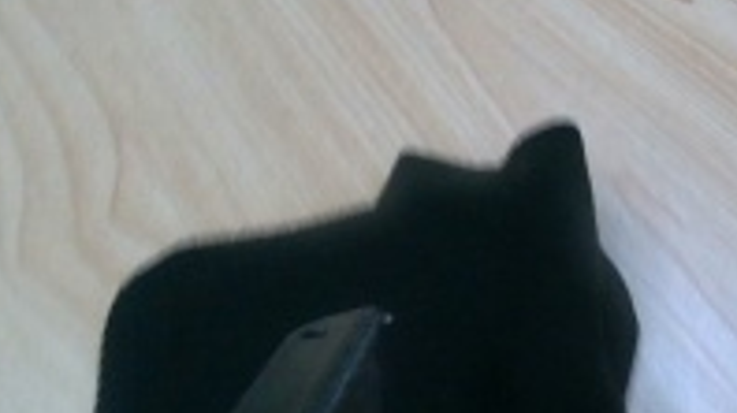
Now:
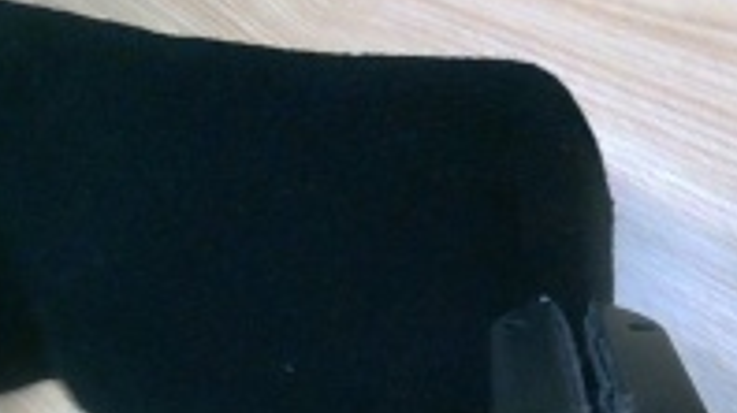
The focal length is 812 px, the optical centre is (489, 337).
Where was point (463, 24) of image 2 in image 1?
out of view
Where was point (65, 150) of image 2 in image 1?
out of view
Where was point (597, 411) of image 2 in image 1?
on the gripper
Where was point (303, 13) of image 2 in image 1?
out of view
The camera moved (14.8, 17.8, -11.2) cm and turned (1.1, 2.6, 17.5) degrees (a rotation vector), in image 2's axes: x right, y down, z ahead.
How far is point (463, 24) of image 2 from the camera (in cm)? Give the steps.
Same point in image 1: out of view, so can't triangulate
Depth by eye ≈ 21.4 cm
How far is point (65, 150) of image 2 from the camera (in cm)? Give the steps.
Same point in image 1: out of view, so can't triangulate
Depth by eye ≈ 18.0 cm
